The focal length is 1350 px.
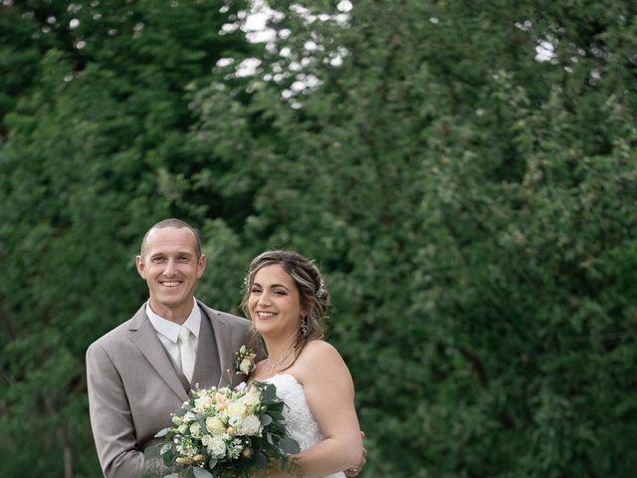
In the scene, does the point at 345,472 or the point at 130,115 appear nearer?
the point at 345,472

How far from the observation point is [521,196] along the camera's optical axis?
27.6ft

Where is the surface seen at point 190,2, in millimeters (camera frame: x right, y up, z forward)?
(-996, 1841, 10531)

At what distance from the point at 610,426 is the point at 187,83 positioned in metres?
4.07

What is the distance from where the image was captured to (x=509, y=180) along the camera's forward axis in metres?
9.05

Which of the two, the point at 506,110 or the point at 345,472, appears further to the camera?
the point at 506,110

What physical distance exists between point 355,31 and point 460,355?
2266 millimetres

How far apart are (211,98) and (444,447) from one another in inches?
110

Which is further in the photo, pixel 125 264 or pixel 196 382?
pixel 125 264

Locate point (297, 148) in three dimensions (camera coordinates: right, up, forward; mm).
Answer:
(-147, 618, 9281)

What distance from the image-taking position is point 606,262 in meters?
8.38

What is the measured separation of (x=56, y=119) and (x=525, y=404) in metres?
3.82

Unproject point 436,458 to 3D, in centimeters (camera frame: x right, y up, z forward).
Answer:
(79, -148, 909)

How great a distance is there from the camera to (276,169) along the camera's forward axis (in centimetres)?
917

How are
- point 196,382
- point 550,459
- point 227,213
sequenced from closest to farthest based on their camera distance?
point 196,382 < point 550,459 < point 227,213

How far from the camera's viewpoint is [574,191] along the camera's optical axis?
27.0 feet

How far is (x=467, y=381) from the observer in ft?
29.4

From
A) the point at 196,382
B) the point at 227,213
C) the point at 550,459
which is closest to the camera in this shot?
the point at 196,382

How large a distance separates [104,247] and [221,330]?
500 centimetres

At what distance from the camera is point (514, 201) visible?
8.65 metres

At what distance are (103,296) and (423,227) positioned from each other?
240cm

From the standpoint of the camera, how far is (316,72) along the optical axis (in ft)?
30.0

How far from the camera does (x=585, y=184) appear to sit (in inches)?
322
